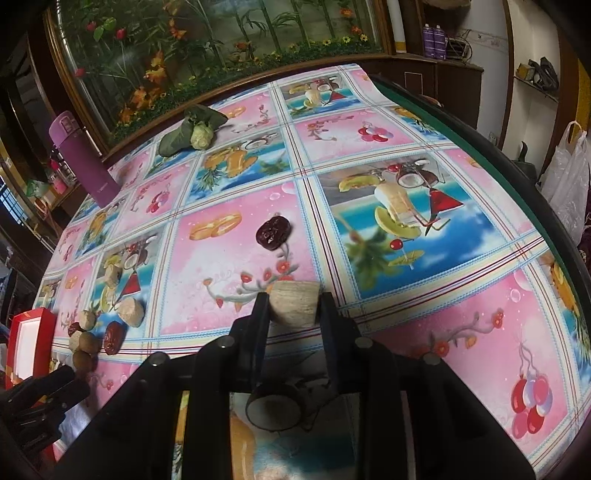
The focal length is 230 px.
pixel [282, 84] depth estimate (cm): 37
front-most of pixel [352, 311], pixel [216, 295]: pixel [352, 311]
pixel [314, 320] distance to camera (cm): 11
more distant: pixel [178, 337] or pixel [287, 188]: pixel [287, 188]
distance pixel [392, 334] to pixel [178, 337] (cm): 14
